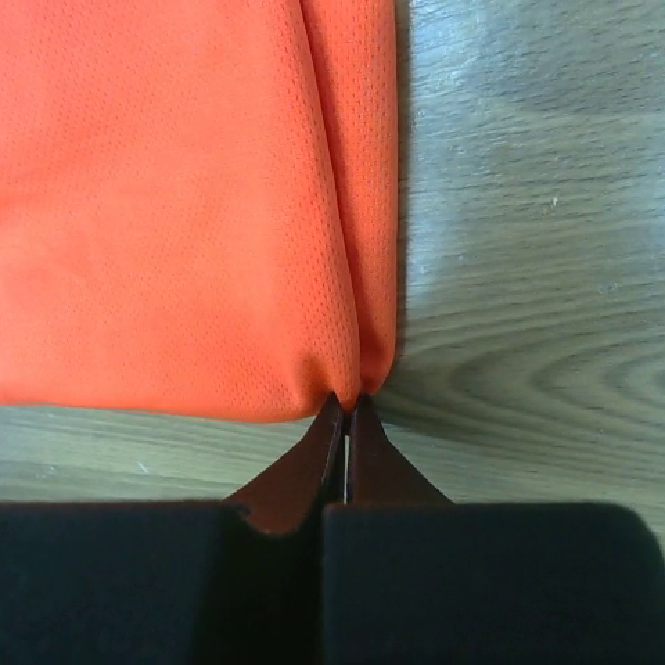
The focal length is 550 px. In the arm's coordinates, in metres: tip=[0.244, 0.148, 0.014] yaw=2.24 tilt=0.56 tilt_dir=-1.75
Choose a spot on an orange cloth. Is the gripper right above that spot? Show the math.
Orange cloth: pixel (161, 176)
Going straight down, the gripper lands at: (350, 407)
Error right in the picture ≈ -0.049 m
Error up in the picture ≈ 0.059 m
Picture right, in the arm's axes = (cos(yaw), sin(yaw)) = (cos(2.24), sin(2.24)) = (-0.620, 0.784)
Picture up, in the arm's axes = (-sin(yaw), cos(yaw)) = (-0.784, -0.620)
Move = error right × picture right + error up × picture up = -0.049 × (-0.620, 0.784) + 0.059 × (-0.784, -0.620) = (-0.016, -0.075) m
New position = tip + move = (0.244, 0.148) + (-0.016, -0.075) = (0.228, 0.073) m
Distance to move = √((-0.016)² + (-0.075)²) = 0.077 m
Lined up (within 0.02 m)? 0.077 ≥ 0.02, so no
